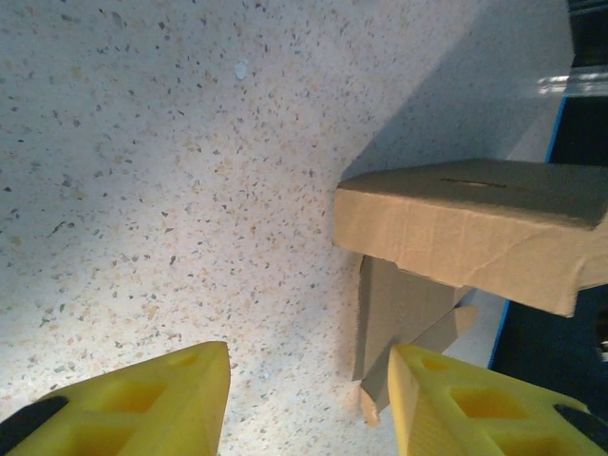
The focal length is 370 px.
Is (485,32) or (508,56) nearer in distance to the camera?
(485,32)

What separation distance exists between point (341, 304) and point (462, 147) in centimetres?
22.2

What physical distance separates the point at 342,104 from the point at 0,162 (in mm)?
177

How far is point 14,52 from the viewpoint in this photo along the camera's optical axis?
11.5cm

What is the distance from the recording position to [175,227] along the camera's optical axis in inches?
6.54

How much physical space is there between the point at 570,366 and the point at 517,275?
63.1 centimetres

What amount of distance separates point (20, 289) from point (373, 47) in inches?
9.24

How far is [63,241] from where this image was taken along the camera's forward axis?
0.135 metres

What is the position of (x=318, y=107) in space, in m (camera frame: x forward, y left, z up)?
(0.218, -0.009, 0.071)

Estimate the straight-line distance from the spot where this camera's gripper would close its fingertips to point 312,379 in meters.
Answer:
0.188

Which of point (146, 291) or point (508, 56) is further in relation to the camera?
point (508, 56)

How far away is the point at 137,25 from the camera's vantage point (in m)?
0.139

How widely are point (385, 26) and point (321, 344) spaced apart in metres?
0.225

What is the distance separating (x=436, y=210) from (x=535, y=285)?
0.054 meters

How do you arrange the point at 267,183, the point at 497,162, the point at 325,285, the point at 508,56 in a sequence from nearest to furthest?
the point at 267,183
the point at 325,285
the point at 497,162
the point at 508,56

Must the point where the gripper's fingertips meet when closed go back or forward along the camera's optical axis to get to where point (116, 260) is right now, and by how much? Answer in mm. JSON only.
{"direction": "forward", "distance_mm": 57}

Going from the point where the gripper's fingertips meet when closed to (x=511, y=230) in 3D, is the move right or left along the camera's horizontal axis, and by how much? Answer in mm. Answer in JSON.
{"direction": "right", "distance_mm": 88}

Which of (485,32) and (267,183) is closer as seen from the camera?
(267,183)

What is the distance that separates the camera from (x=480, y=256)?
0.559 feet

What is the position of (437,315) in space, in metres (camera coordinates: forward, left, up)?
(0.410, -0.148, -0.098)

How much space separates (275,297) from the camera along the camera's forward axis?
222mm

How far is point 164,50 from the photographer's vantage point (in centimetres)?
14.8

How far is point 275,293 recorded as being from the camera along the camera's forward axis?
0.220m

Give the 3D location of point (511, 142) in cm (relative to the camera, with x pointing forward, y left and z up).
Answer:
(50.0, -28.3, 11.6)

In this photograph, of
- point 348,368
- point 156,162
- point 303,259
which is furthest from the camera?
point 348,368

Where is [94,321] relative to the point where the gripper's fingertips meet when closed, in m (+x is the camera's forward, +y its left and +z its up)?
(0.055, 0.086, -0.004)

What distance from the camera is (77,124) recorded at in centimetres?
13.1
